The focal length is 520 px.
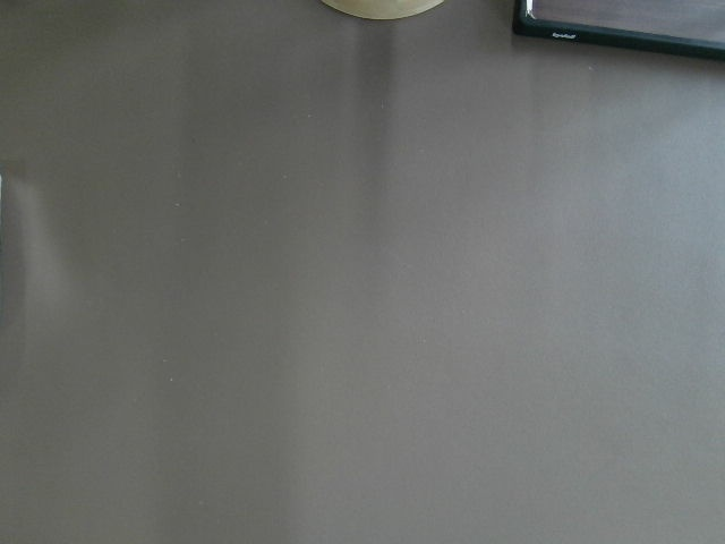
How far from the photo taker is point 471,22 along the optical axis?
361 millimetres

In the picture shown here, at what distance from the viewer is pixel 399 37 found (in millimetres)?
360

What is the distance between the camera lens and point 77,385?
1.155 ft

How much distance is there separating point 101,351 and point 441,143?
271mm

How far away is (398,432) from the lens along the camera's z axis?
1.170ft

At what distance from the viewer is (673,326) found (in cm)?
36.2

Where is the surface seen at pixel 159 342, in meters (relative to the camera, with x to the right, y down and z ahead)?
(-0.138, 0.049, 0.354)

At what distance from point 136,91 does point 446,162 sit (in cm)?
21.7

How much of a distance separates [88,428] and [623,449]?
36.4 centimetres

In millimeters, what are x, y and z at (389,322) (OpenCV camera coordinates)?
(17, 36, 358)

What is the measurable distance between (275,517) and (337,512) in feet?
0.136

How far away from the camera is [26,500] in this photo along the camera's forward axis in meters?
0.350

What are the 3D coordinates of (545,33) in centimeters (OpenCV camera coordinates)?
(12.4, -16.2, 35.8)

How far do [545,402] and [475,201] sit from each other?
147 mm

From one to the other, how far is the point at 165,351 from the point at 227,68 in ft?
0.647

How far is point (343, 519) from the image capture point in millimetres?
355

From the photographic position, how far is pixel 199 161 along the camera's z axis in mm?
356

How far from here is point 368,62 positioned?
1.180 feet
